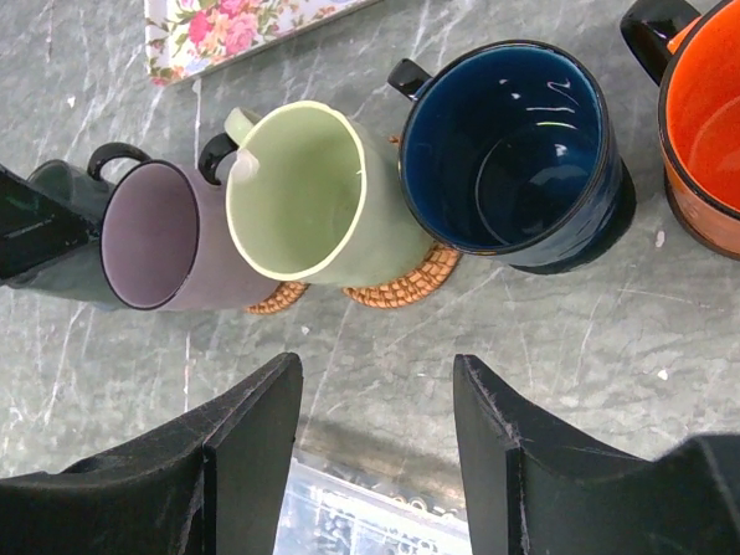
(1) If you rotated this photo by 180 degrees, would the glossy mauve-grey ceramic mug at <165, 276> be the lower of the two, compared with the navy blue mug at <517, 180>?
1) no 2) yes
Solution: 1
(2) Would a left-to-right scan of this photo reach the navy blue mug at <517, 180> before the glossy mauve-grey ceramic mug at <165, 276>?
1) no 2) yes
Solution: 1
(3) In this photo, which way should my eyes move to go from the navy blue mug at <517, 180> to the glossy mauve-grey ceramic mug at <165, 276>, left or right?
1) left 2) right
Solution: 1
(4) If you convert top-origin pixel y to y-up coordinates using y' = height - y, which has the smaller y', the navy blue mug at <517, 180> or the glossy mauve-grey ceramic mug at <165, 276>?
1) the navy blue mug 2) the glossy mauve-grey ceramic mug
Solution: 2
